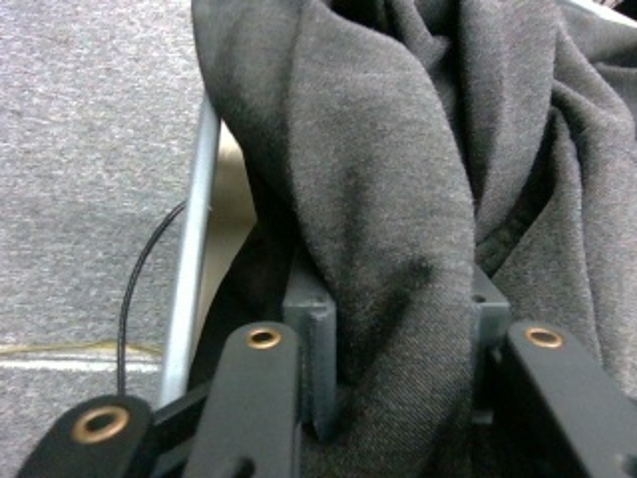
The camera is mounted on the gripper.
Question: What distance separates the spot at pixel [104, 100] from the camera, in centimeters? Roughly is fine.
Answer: ~83 centimeters

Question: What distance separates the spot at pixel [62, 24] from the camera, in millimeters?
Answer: ~848 millimeters

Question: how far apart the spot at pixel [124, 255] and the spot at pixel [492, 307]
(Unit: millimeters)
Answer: ~771 millimeters

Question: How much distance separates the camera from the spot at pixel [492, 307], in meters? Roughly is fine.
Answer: ~0.08 meters

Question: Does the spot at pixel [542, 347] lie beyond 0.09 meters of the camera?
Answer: no

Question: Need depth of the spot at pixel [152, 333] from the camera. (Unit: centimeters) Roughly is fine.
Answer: ~75 centimeters

